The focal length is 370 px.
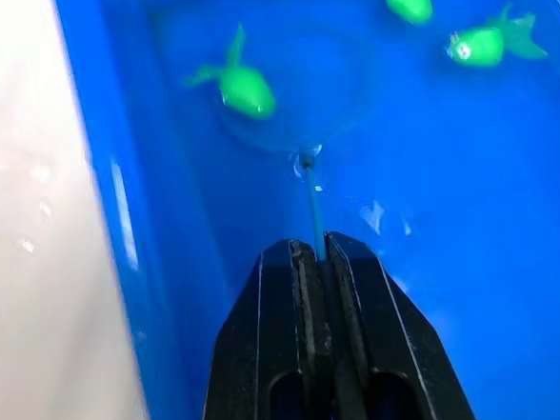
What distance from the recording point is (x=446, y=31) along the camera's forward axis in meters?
0.175

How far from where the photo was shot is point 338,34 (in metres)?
0.169

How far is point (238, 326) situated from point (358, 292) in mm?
21

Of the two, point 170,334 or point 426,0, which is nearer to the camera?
point 170,334

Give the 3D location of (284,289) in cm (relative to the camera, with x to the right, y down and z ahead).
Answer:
(0.1, 1.4, 6.8)

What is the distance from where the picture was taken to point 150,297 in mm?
79

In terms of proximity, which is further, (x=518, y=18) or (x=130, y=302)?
(x=518, y=18)

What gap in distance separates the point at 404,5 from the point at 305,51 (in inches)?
1.91

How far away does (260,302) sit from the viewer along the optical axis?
0.215 feet

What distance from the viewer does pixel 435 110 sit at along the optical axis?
167mm

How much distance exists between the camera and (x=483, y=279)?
15.2 centimetres

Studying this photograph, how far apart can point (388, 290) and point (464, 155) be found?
12.2 cm

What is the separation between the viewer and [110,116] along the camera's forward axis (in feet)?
0.298

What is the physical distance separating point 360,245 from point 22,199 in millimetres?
155

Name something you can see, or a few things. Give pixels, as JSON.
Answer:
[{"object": "net", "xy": [317, 223]}]

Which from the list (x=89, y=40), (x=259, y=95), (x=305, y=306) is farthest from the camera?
(x=259, y=95)

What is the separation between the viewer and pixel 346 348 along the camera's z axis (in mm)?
62

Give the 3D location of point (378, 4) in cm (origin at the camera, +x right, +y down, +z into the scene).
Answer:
(4.6, -9.7, 17.4)
